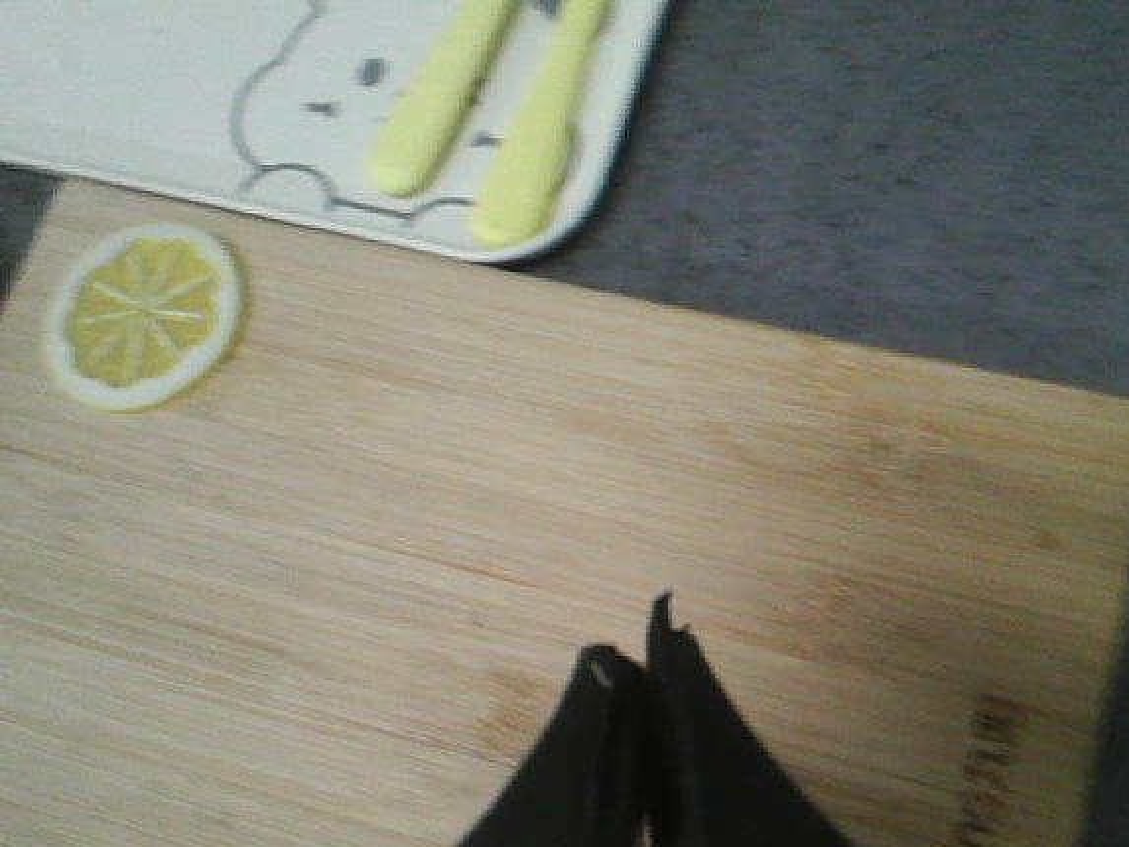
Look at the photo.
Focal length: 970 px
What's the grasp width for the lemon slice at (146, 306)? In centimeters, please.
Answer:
My estimate is 5.7 cm.
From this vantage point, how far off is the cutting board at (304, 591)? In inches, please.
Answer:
I'd say 10.2 in.
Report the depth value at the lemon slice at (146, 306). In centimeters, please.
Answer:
About 28.1 cm from the camera.
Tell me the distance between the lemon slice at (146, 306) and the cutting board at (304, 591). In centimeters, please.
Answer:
It comes to 9.7 cm.
